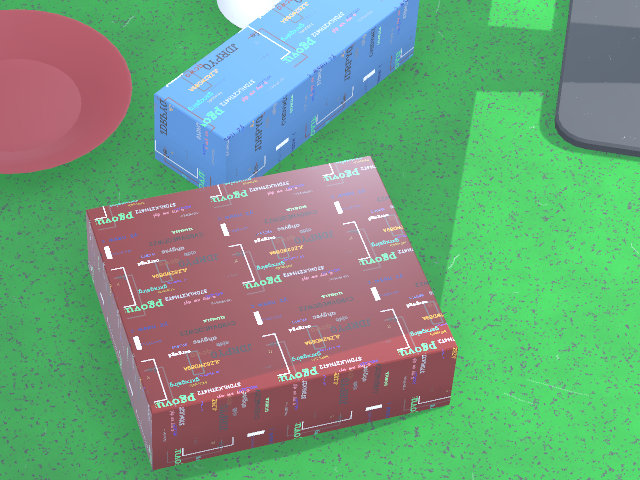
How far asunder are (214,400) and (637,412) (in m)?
0.289

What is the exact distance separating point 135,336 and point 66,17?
13.94 inches

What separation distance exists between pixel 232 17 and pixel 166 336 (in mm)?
372

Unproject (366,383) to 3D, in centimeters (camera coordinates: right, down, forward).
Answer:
(3.0, 9.2, 133.9)

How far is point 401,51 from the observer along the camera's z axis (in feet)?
5.221

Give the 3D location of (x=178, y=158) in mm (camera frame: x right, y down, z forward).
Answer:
(-101, -58, 1503)

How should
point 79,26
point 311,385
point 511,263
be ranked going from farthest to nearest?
point 79,26, point 511,263, point 311,385

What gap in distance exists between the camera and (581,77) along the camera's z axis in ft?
5.218

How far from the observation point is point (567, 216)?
150.6cm

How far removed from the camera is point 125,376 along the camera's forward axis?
1.376 m

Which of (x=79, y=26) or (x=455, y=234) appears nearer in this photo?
(x=455, y=234)

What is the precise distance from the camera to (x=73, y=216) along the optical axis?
148.3cm

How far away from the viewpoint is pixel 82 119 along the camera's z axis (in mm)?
1540

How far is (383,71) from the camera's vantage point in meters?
1.585

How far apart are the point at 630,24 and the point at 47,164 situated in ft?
1.549

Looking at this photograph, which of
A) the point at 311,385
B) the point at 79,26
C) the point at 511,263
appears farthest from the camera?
the point at 79,26

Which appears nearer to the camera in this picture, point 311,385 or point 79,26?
point 311,385

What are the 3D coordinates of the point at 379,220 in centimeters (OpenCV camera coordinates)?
(4.0, -1.3, 141.2)

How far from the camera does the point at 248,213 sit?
1410 mm

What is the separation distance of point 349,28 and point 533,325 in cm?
26.4

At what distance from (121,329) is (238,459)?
0.112 metres

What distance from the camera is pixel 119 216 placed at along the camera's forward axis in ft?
4.602

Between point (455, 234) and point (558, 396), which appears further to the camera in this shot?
point (455, 234)
